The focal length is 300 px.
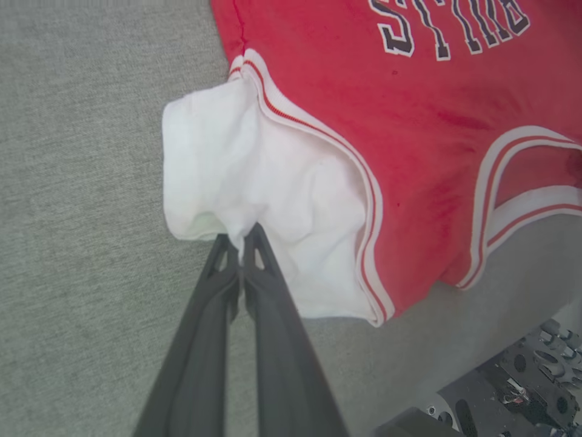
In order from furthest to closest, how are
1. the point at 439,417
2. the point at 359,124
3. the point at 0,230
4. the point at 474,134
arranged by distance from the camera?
1. the point at 439,417
2. the point at 474,134
3. the point at 359,124
4. the point at 0,230

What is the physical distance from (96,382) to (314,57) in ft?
0.656

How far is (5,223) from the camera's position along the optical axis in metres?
0.116

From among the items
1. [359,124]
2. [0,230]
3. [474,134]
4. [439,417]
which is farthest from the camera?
[439,417]

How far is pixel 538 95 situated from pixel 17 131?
33.7cm

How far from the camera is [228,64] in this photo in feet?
0.521

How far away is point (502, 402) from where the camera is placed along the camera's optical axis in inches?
18.71

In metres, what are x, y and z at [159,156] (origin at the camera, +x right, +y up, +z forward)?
(-0.065, 0.031, 0.141)

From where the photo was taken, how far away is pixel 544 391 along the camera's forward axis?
460 millimetres

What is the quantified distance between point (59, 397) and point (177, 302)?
65mm

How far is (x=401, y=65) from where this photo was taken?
191 millimetres

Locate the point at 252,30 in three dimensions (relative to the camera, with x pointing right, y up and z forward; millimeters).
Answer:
(-21, 105, 159)

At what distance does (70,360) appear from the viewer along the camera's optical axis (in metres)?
0.121

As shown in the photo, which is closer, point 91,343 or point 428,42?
point 91,343

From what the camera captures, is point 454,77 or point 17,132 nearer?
point 17,132

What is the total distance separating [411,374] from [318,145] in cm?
15.1

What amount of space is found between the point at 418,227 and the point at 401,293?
38 millimetres

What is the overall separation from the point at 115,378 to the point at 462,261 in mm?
196

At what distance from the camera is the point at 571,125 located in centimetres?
24.3

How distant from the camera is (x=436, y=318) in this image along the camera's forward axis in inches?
7.75

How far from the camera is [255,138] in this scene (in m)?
0.142

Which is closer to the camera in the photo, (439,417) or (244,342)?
(244,342)

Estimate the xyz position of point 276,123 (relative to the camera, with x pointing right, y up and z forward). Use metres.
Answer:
(-0.007, 0.049, 0.152)
